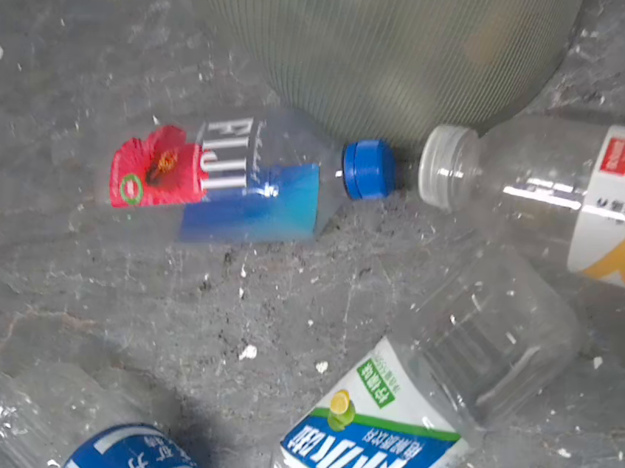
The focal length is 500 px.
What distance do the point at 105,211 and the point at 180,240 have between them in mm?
74

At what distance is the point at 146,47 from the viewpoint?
1.445ft

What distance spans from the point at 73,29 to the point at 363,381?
400 mm

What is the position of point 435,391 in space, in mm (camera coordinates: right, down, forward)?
(54, 65, 207)

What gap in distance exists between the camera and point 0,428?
1.008ft

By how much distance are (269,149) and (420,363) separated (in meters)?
0.133

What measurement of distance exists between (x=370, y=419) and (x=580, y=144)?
14.9cm

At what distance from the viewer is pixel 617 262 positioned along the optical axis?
0.661 feet

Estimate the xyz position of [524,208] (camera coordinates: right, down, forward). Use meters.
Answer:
(0.100, -0.011, 0.224)

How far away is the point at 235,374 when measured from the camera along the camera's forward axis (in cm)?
32.1

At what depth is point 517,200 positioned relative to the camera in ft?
0.740

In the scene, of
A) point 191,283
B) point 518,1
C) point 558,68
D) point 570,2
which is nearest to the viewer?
point 518,1

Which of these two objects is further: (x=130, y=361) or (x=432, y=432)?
(x=130, y=361)

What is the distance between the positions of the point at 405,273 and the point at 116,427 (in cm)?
18.5

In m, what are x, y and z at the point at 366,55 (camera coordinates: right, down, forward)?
(0.026, -0.071, 0.229)

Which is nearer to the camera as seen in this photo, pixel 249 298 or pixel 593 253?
pixel 593 253

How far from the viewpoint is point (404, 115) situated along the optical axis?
0.896 feet

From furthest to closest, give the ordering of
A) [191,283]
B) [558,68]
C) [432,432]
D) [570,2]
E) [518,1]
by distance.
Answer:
[191,283]
[558,68]
[570,2]
[518,1]
[432,432]

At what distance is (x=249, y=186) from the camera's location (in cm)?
27.9

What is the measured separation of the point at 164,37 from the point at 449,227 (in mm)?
274

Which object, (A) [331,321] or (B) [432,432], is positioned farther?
(A) [331,321]

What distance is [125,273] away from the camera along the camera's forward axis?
1.256 ft

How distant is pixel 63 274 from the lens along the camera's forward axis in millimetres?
408
